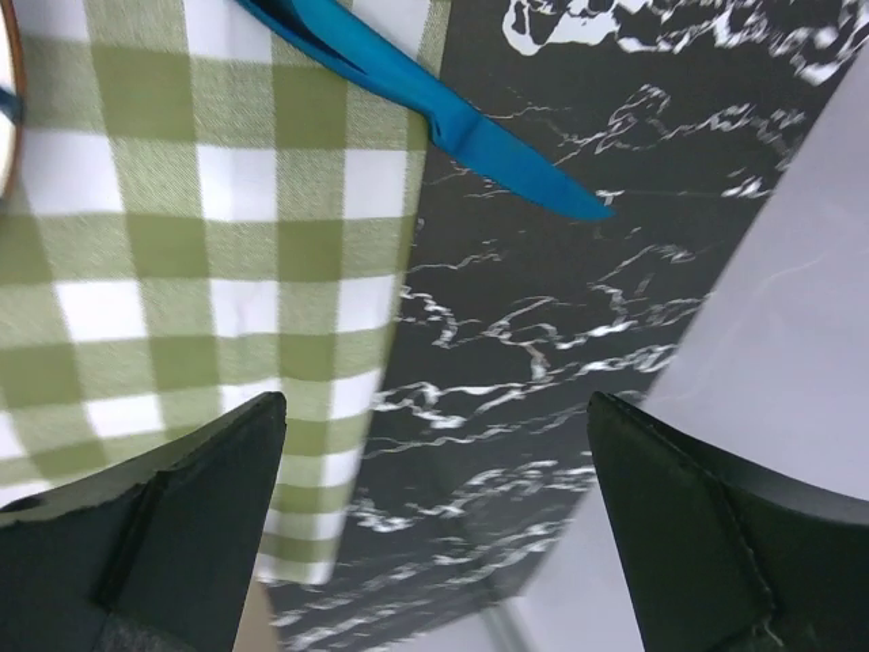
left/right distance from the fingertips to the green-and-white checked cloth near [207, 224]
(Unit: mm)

Left: 76 mm.

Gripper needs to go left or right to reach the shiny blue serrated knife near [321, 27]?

Left.

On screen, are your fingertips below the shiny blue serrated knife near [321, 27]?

Yes.

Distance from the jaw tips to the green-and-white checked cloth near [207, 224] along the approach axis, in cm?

6.2 cm.

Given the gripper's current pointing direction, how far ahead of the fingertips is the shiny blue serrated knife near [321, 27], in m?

0.086 m.

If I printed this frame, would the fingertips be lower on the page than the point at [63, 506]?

No.

